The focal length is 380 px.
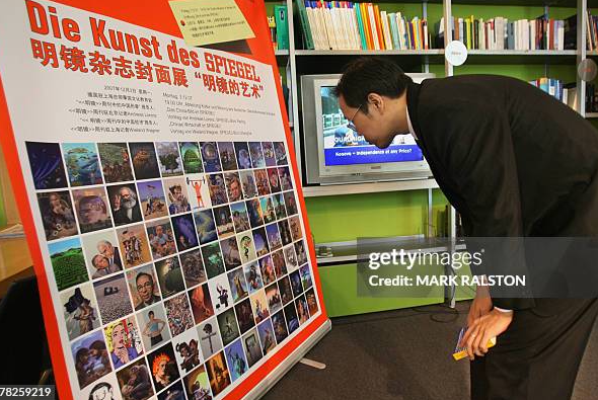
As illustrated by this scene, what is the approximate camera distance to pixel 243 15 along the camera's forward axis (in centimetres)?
163

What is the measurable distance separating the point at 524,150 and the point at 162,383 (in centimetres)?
118

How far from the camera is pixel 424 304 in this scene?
112 inches

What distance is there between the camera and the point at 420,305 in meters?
2.84

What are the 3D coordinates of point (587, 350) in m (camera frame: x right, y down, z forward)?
(1.60, 0.84, 2.12)

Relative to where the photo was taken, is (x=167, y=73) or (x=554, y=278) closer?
(x=554, y=278)

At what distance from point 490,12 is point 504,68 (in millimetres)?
434

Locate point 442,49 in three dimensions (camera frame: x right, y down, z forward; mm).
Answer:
(958, -1009, 2557)

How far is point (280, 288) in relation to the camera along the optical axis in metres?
1.71

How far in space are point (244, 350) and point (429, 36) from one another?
2413 mm

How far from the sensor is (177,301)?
3.95ft

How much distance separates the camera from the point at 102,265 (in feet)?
3.32

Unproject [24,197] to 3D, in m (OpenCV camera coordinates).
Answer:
(-0.62, 0.00, 0.87)

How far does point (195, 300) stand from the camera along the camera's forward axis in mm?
1265

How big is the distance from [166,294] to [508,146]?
3.34 ft

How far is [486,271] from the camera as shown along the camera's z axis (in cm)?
98

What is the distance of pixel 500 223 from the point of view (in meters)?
0.87

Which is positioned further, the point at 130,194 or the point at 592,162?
the point at 130,194

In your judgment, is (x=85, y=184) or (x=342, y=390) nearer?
(x=85, y=184)

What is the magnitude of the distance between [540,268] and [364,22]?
195 centimetres

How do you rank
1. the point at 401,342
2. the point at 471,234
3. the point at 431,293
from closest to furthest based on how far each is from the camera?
the point at 471,234 < the point at 401,342 < the point at 431,293

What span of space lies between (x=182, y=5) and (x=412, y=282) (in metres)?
2.41

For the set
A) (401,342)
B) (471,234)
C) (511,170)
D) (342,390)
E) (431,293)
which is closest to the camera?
(511,170)
